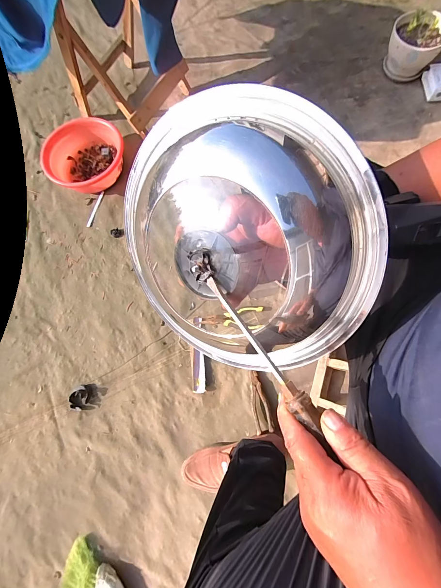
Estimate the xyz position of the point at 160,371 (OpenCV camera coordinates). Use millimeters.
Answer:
(-165, 213, 744)

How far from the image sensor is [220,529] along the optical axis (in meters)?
0.38

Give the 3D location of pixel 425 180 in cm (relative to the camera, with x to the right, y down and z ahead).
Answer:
(18.1, -10.0, 23.9)

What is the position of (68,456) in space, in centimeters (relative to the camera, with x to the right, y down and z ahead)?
(-39.0, 41.5, 69.4)

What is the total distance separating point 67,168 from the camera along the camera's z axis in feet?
3.02

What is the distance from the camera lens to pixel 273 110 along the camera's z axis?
22.1 cm

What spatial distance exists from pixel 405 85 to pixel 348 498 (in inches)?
48.46

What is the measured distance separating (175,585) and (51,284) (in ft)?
2.74

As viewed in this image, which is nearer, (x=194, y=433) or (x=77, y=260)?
(x=194, y=433)

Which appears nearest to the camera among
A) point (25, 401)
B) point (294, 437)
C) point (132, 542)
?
point (294, 437)

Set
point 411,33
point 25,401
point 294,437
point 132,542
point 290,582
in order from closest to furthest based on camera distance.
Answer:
1. point 294,437
2. point 290,582
3. point 132,542
4. point 25,401
5. point 411,33

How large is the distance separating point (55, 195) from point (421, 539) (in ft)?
3.66

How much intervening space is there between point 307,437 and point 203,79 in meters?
1.22

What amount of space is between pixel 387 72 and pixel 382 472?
1231 millimetres

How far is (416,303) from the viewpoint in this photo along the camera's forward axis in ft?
0.98

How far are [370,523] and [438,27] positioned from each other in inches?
49.47

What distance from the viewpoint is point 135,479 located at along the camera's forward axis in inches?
26.77

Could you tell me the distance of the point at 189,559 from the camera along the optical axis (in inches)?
24.78

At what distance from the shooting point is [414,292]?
0.982ft

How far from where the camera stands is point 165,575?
62.7 centimetres

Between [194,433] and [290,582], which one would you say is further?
[194,433]

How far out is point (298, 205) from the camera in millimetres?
262
